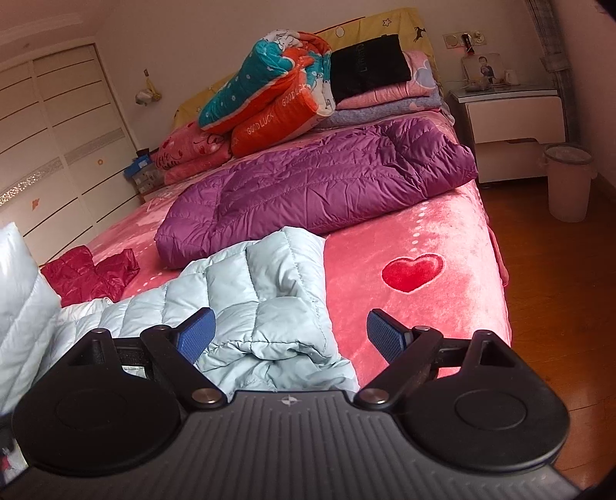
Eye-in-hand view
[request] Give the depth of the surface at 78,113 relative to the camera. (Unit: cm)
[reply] 186.8 centimeters.
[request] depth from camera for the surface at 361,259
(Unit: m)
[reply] 0.294 meters.
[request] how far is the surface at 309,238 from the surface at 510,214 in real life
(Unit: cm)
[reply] 108.7 centimeters.
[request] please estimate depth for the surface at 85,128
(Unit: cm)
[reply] 195.1 centimeters.
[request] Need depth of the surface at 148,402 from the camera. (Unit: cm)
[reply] 4.9 centimeters.
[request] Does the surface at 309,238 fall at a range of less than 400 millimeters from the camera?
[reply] Yes.
